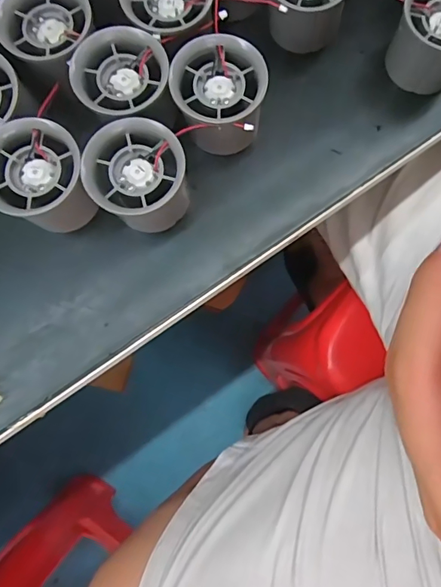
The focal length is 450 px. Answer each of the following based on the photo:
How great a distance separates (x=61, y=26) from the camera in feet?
0.89

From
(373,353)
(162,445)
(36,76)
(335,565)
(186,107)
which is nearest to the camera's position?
(186,107)

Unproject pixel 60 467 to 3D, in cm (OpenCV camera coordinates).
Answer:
(-32.1, 34.7, 97.4)

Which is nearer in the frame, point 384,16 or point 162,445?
point 384,16

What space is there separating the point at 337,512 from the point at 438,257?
0.35m

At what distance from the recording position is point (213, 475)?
1.608ft

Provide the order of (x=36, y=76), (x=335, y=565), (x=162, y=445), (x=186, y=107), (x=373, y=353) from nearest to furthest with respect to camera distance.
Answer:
1. (x=186, y=107)
2. (x=36, y=76)
3. (x=335, y=565)
4. (x=373, y=353)
5. (x=162, y=445)

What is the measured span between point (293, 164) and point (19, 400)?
227 millimetres

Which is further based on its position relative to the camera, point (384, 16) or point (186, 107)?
point (384, 16)

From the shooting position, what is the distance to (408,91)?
29.6 centimetres

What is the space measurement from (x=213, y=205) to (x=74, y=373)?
13.5 cm

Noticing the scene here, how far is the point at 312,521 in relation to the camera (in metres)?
0.40

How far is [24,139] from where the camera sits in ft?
0.84

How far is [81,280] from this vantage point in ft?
0.96

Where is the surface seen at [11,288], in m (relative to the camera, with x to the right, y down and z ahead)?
(-0.132, -0.004, 0.295)

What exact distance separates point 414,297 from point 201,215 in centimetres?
18.9

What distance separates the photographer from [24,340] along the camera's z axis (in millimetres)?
289

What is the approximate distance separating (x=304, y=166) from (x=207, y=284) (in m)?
0.10

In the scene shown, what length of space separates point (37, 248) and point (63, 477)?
32.23 inches

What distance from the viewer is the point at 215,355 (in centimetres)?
99.5

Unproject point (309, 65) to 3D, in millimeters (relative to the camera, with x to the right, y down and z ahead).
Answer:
(64, -163, 304)

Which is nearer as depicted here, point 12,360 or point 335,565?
point 12,360

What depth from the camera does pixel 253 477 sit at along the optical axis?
0.45 m
